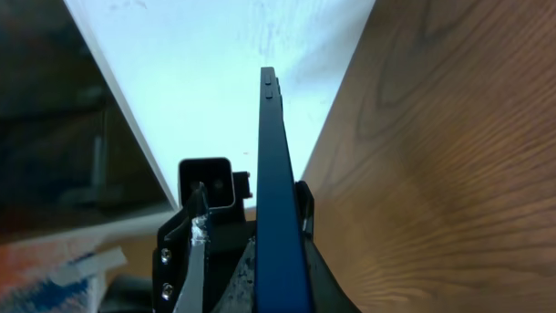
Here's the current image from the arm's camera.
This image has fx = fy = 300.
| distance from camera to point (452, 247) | 339 mm. |
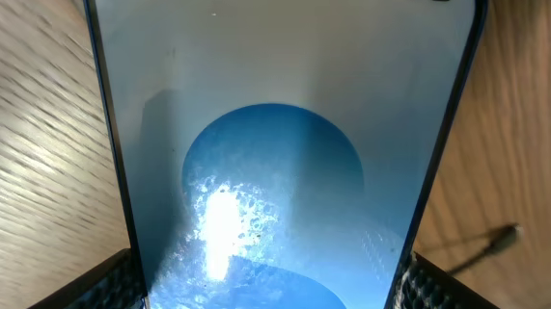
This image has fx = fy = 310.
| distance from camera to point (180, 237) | 79 mm. |
